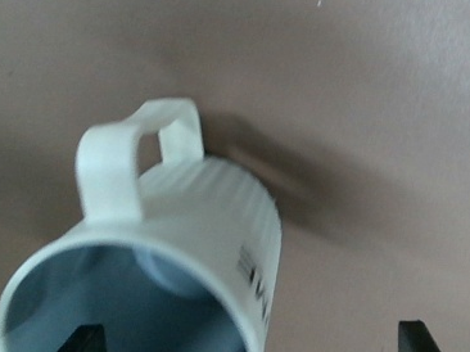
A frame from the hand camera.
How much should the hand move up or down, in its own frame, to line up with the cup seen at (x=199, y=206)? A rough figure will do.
Up by 4 cm
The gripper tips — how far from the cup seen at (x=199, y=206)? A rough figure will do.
Approximately 4 cm
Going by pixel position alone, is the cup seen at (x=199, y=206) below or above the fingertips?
Above
